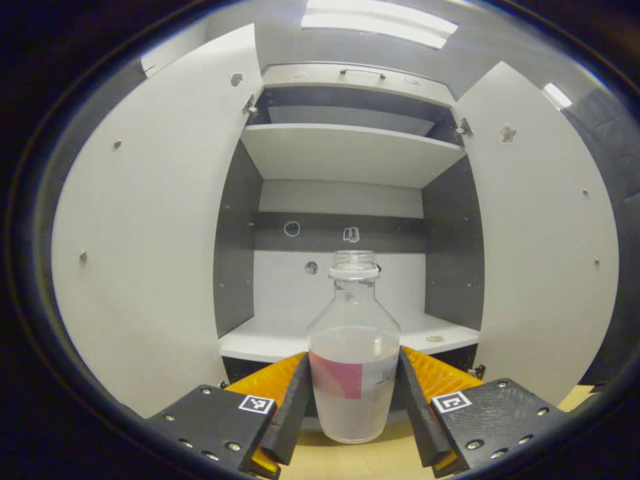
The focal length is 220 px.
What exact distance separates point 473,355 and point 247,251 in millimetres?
598

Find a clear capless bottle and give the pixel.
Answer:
(353, 360)

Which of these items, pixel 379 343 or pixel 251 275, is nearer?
pixel 379 343

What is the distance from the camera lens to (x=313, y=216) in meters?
0.612

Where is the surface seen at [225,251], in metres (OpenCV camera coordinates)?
(-0.185, 0.023, 0.386)

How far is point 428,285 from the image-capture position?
1.838 ft

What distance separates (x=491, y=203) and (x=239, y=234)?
538mm

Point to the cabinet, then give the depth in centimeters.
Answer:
[347,160], 50.9 centimeters

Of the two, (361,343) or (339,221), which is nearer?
(361,343)

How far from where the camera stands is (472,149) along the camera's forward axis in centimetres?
34.6

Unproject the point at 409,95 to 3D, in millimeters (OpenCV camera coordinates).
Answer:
(216, -435, 397)

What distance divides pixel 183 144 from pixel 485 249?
1.753 ft

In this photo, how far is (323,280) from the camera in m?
0.579

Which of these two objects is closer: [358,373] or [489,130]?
[358,373]

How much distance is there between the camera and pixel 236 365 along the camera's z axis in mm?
335

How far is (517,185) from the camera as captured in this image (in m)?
0.231

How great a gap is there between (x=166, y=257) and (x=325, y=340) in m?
0.204

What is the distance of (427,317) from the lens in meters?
0.526

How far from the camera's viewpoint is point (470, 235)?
38.4 cm
